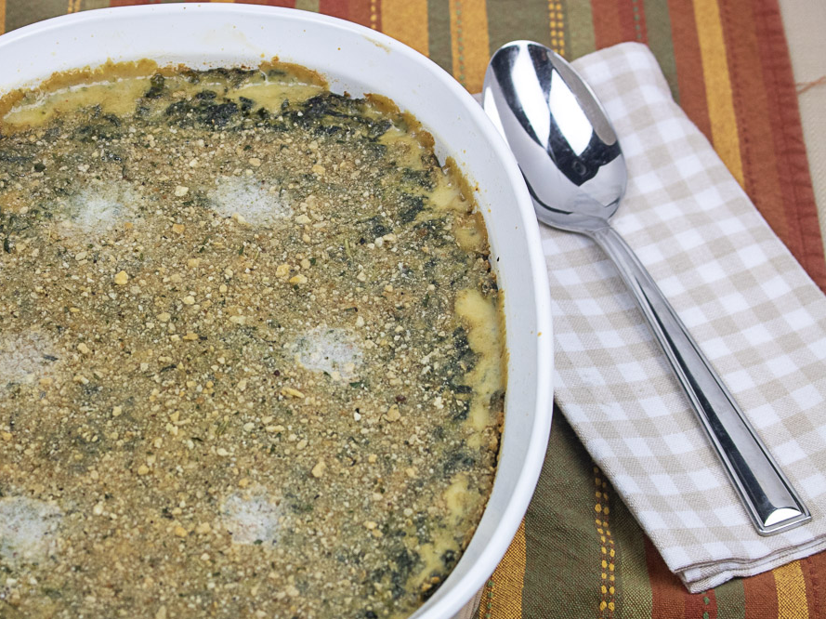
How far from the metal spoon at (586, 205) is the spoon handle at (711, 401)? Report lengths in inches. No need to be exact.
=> 4
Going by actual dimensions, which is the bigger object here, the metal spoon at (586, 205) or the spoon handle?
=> metal spoon
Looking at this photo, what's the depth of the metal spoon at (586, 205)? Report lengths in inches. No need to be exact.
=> 23
